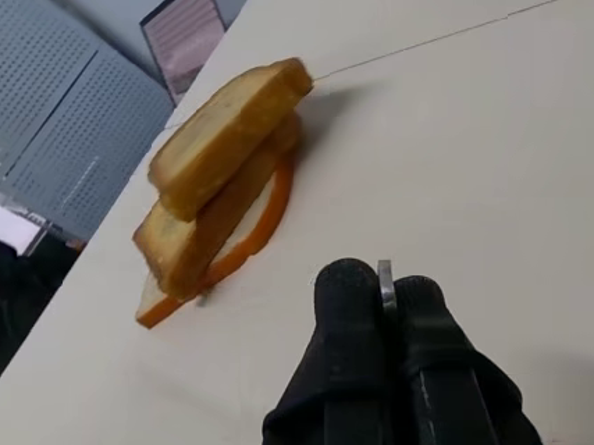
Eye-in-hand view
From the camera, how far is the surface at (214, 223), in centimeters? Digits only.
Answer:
34.3
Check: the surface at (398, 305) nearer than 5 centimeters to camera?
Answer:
No.
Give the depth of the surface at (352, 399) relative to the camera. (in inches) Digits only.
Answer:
2.5
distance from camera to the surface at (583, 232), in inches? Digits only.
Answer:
6.7
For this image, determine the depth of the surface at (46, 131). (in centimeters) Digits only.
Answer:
150.0
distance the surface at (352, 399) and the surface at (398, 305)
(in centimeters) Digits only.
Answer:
2.8
